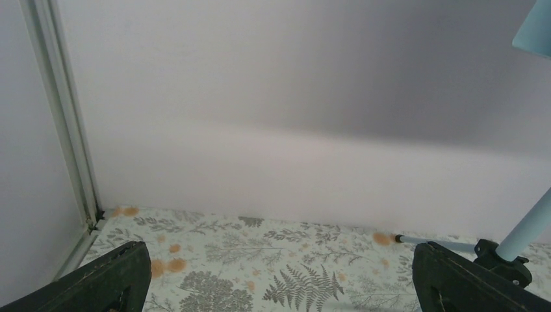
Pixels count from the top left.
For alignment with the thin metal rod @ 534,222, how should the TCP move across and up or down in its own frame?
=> right by 0.272 m, down by 0.120 m
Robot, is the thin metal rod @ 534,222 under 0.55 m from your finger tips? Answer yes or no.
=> yes
